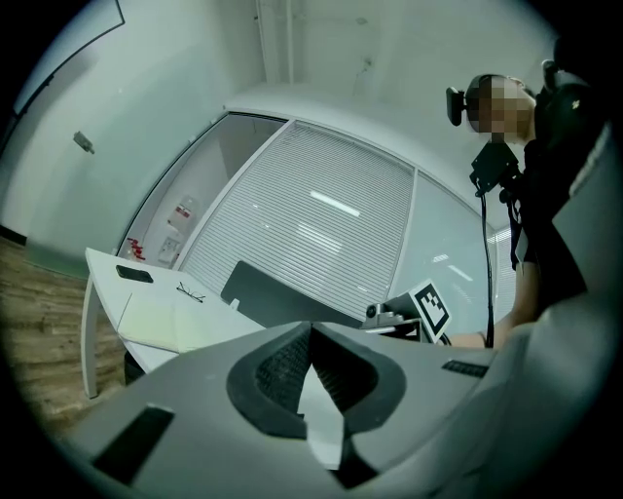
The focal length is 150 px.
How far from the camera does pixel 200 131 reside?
42.84 inches

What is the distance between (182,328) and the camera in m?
0.305

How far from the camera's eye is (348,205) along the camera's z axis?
929 mm

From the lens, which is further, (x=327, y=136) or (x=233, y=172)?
(x=233, y=172)

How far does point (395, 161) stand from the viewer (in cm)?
108.9

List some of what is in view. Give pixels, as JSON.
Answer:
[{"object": "notebook", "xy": [171, 317]}]

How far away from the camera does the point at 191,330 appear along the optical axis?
0.325 metres

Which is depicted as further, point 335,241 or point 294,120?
point 294,120

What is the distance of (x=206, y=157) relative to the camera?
158.6 cm

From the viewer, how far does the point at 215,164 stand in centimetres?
178.7

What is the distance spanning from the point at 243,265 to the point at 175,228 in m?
1.554

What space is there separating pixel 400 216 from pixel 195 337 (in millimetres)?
1227

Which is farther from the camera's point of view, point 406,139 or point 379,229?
point 406,139

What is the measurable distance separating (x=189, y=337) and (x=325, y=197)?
96.7 centimetres

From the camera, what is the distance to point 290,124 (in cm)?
113.9

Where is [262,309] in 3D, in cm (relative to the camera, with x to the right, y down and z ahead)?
(-24.0, 30.9, 68.9)

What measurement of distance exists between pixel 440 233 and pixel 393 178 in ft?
1.865

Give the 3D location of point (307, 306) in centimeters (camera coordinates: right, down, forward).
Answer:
(-1.5, 29.2, 70.2)
